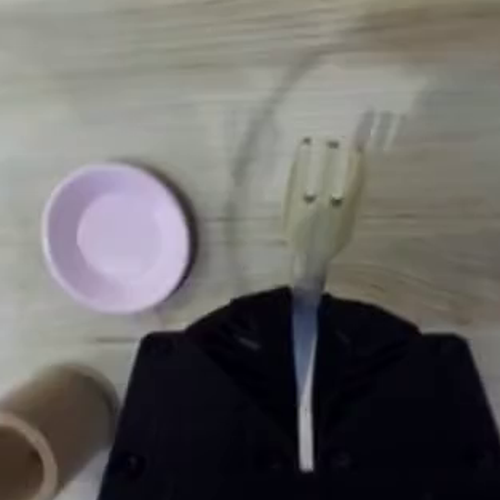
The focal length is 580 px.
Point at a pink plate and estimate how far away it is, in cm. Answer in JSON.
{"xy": [114, 221], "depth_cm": 30.4}
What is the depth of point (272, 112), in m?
0.290
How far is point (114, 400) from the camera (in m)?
0.327
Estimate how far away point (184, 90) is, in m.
0.293
